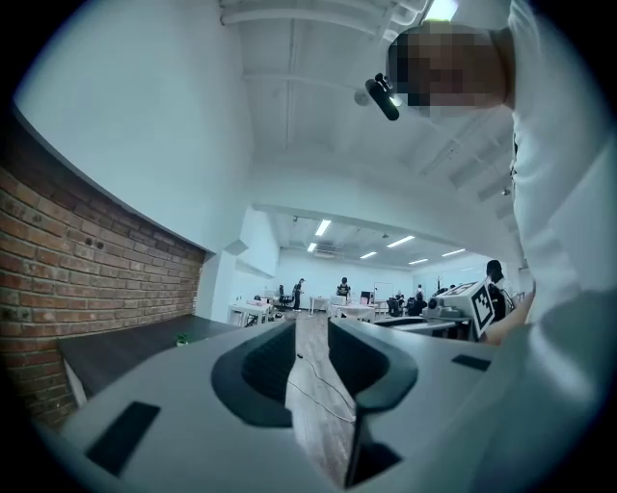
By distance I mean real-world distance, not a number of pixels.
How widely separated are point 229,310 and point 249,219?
147.4cm

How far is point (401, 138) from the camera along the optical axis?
1.636 m

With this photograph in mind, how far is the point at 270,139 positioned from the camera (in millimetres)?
1791

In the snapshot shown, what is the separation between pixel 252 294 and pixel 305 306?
88.57 inches

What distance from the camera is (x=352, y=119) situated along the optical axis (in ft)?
5.001

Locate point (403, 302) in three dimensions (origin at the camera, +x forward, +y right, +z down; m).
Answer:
(4.891, 3.664, 2.119)

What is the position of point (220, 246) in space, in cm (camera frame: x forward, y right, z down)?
(142.0, -93.9, -2.3)

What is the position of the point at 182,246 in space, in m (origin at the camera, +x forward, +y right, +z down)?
(1.012, -1.062, -0.011)

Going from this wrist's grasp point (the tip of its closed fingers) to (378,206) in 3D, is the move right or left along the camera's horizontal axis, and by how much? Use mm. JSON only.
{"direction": "right", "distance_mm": 1000}

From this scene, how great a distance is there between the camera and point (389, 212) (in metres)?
1.969

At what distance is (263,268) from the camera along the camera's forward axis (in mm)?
3656

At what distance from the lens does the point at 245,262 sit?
2340 millimetres

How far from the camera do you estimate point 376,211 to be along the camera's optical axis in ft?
6.342

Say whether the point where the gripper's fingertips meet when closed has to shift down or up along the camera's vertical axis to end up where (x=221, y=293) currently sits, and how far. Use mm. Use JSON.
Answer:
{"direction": "down", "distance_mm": 449}

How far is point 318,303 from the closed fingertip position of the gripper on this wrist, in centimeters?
545.5

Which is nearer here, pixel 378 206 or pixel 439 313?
pixel 439 313

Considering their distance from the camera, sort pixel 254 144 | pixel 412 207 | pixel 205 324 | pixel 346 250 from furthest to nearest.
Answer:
1. pixel 346 250
2. pixel 412 207
3. pixel 254 144
4. pixel 205 324

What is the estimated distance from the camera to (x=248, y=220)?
165.4 centimetres

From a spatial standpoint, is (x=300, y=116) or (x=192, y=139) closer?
(x=192, y=139)

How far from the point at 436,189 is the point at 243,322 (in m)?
4.854

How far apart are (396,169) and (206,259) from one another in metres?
3.133

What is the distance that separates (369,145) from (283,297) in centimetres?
492.3

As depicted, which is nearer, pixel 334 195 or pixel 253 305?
pixel 334 195

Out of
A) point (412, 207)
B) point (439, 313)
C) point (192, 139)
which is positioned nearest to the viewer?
point (439, 313)

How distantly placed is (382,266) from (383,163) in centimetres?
404.9

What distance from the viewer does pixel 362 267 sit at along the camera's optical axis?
5209 mm

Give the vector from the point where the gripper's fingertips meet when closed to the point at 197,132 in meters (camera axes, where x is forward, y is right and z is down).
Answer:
(0.603, -0.789, -0.869)
